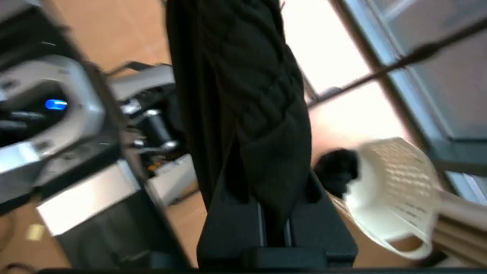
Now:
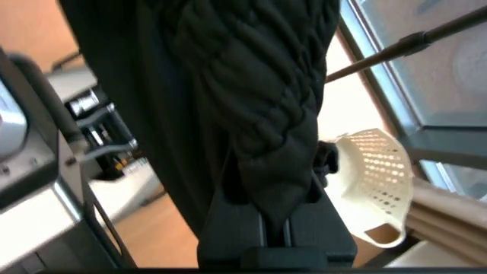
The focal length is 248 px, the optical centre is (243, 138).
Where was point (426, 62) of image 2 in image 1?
[451, 73]
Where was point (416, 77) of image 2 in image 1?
[440, 87]
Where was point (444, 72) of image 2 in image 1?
[470, 84]
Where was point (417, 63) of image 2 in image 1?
[441, 74]
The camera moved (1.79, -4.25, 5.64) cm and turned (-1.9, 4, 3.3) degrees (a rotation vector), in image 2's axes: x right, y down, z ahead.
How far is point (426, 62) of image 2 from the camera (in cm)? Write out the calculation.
Match in image 1: (451, 73)
Lens distortion: small
Corrected for the turn = (451, 73) rotated by (1.9, -4, -3.3) degrees = (421, 57)
Disparity in x = 421 - 426 = -5 px, too small to triangulate
Estimated depth: about 112.9 cm
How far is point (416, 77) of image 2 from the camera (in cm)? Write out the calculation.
Match in image 1: (440, 87)
Lens distortion: small
Corrected for the turn = (440, 87) rotated by (1.9, -4, -3.3) degrees = (411, 71)
Disparity in y = 71 - 77 = -6 px, too small to triangulate
Estimated depth: about 113.5 cm
